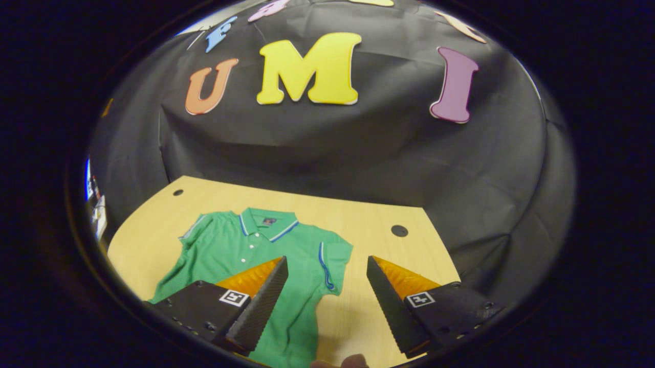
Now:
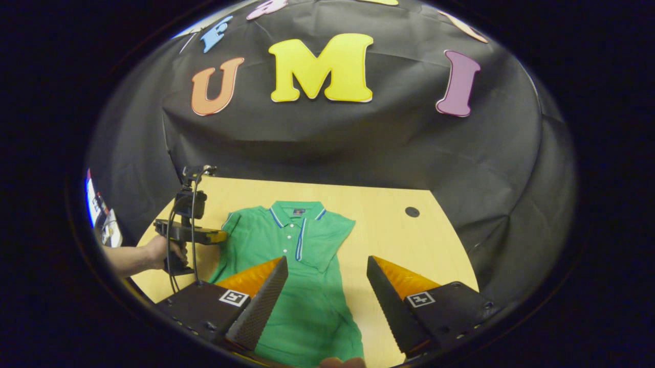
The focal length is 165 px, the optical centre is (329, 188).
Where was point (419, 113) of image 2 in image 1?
[411, 118]
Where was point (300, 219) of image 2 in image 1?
[267, 228]
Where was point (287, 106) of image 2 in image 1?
[272, 108]
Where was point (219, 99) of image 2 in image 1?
[210, 99]
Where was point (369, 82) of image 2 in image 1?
[354, 83]
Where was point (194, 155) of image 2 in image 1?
[183, 154]
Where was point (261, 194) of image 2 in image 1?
[237, 199]
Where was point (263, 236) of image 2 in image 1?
[226, 242]
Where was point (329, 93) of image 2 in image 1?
[313, 94]
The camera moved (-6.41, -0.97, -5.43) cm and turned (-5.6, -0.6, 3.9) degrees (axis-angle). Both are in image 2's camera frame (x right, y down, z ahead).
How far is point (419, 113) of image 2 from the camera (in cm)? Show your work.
Same point in image 1: (411, 118)
Lens distortion: too large to triangulate
Depth by eye ≈ 42.1 cm
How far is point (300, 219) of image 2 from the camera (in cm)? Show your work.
Same point in image 1: (267, 228)
Lens distortion: too large to triangulate
Depth by eye ≈ 45.9 cm
